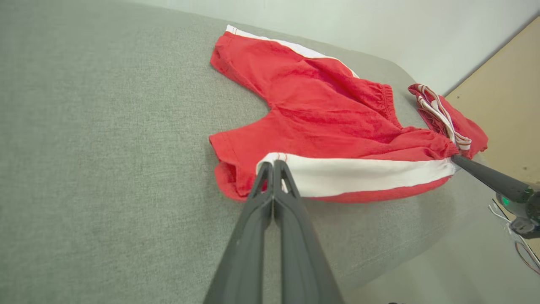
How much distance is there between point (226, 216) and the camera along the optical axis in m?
0.169

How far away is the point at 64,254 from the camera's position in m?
0.124

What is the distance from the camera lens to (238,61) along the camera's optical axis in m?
0.280

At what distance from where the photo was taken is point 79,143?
163 mm

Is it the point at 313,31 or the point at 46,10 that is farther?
the point at 313,31

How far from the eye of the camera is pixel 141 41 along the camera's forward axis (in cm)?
25.4

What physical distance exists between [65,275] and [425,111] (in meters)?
0.564

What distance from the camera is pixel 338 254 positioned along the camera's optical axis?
19.6 centimetres

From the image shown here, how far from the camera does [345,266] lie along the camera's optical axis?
0.192 metres

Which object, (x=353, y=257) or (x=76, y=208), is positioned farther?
(x=353, y=257)

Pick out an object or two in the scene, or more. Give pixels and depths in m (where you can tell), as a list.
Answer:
- floor (443, 270)
- garment (295, 63): 0.315 m

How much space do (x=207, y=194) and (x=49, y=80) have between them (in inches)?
7.26

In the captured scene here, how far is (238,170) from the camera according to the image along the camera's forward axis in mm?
178

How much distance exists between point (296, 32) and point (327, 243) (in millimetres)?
616

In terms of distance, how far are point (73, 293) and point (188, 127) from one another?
145mm

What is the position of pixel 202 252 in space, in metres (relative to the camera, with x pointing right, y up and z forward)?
(-0.049, -0.079, 0.152)

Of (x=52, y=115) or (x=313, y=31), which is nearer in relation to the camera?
(x=52, y=115)

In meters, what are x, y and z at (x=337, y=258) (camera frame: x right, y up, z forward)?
(0.065, -0.106, 0.193)
